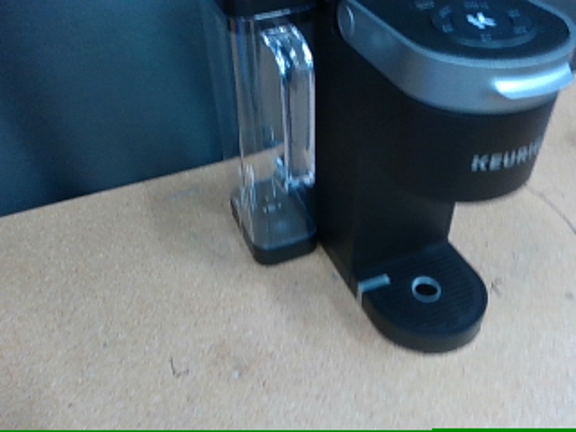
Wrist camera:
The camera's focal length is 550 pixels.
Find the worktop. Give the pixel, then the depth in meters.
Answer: (144, 324), 0.566 metres
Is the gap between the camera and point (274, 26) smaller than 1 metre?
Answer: Yep.
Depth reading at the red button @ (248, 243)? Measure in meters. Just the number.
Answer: Not in this picture.
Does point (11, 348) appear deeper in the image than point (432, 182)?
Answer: Yep.
